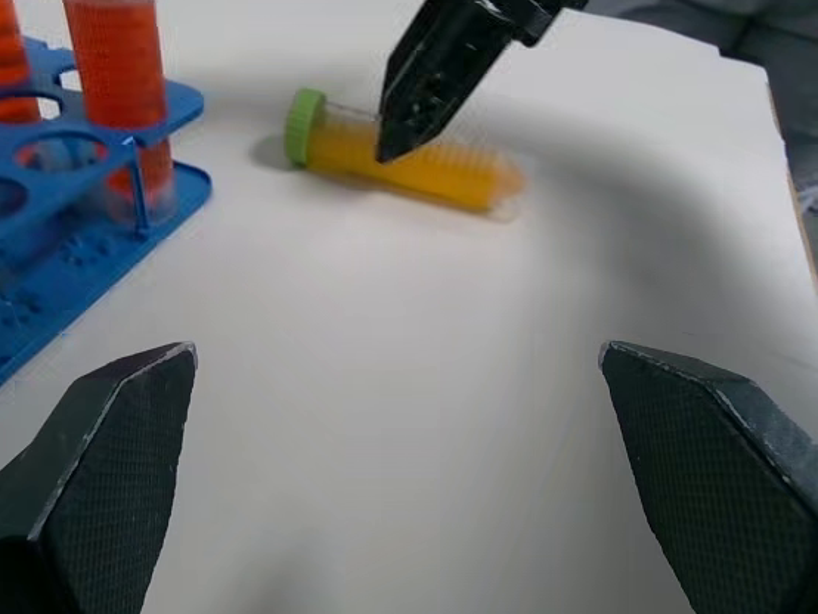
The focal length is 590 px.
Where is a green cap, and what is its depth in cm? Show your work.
Location: (307, 107)
Edges: (290, 160), (313, 90)
Size in the image = sqrt((313 - 290)^2 + (160 - 90)^2) = 74 px
Actual size: about 3.3 cm
Depth = focal length * actual size / size in the image = 590 * 3.3 / 74 = 26.3 cm
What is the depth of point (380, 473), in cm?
16.6
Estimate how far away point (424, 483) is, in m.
0.17
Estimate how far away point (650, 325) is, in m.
0.23
